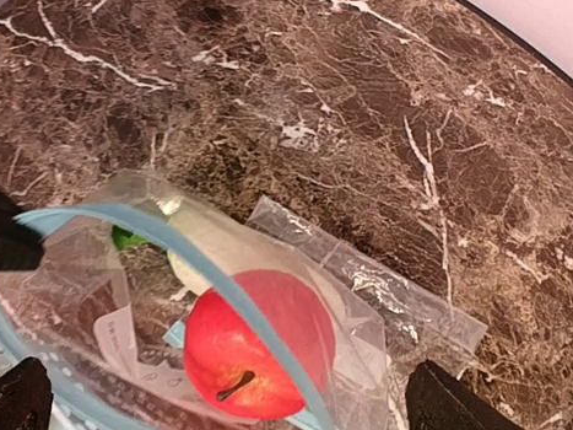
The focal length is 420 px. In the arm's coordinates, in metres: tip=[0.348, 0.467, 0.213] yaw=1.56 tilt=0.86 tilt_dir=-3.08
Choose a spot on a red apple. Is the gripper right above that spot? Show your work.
Red apple: at (232, 369)
Spot straight below the gripper: (249, 370)
Offset right in the picture ≈ -0.008 m
Offset up in the picture ≈ 0.001 m
Picture right, in the arm's axes = (cos(yaw), sin(yaw)) = (cos(1.56), sin(1.56)) = (0.011, 1.000)
Picture up, in the arm's axes = (-sin(yaw), cos(yaw)) = (-1.000, 0.011)
Move = offset right · picture right + offset up · picture up = -0.008 · (0.011, 1.000) + 0.001 · (-1.000, 0.011) = (-0.001, -0.008) m
Target = tip + move = (0.348, 0.467) + (-0.001, -0.008) = (0.347, 0.459) m
Length of the move = √((-0.001)² + (-0.008)²) = 0.008 m
Lined up (within 0.02 m)? 0.008 < 0.02, so yes
